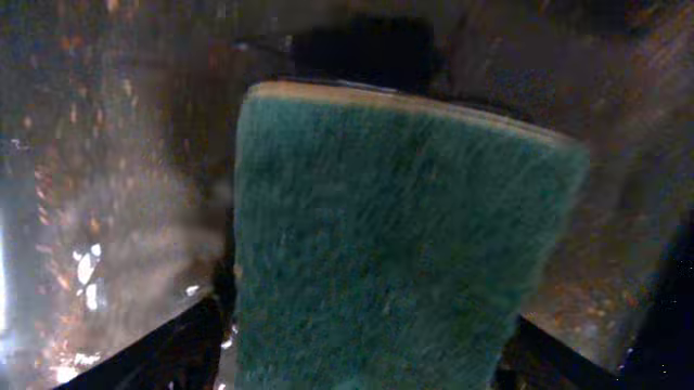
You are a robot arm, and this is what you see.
Q: to reach the green sponge at <406, 191> do the jaws go right? Return a boolean.
A: true
Q: In this picture, how far from the camera is the green sponge at <406, 191> in millimeters?
A: 60 mm
Q: Teleop check: in the wrist view, should I jog up or down to line up with the green sponge at <406, 191>, and how far in millimeters?
A: up: 47 mm
